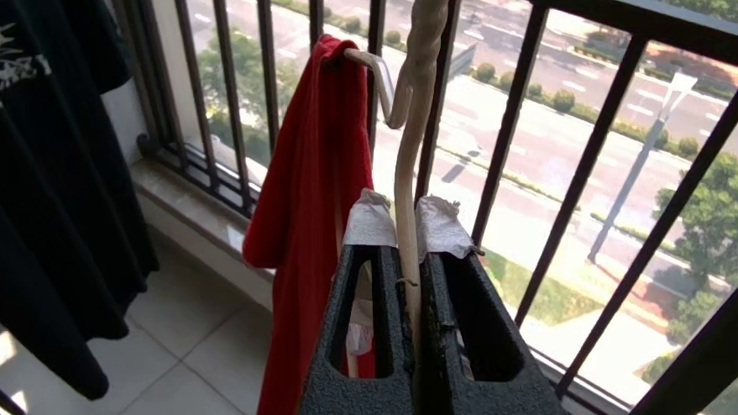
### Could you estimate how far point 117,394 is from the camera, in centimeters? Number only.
135.3

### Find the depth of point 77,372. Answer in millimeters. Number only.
783

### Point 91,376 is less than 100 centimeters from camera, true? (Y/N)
Y

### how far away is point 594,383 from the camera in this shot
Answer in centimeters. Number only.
118.3

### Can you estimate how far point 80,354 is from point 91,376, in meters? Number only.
0.051

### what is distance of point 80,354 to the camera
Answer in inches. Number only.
30.8

